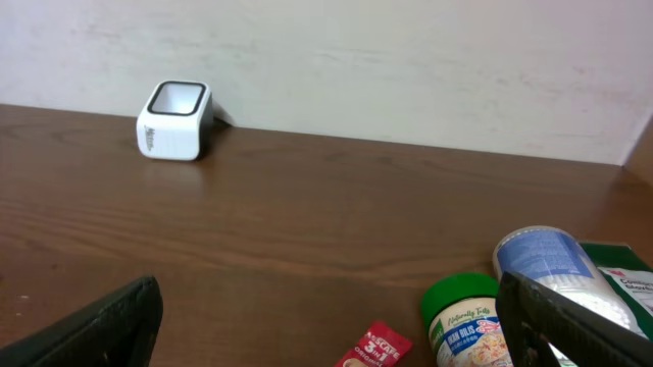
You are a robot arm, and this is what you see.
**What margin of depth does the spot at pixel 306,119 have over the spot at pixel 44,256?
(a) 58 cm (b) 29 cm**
(b) 29 cm

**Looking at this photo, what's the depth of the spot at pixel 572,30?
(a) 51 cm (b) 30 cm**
(a) 51 cm

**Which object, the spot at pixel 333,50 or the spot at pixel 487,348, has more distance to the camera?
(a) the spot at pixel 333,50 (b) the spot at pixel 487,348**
(a) the spot at pixel 333,50

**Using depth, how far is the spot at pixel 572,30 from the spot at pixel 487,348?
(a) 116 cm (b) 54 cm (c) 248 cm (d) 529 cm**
(b) 54 cm

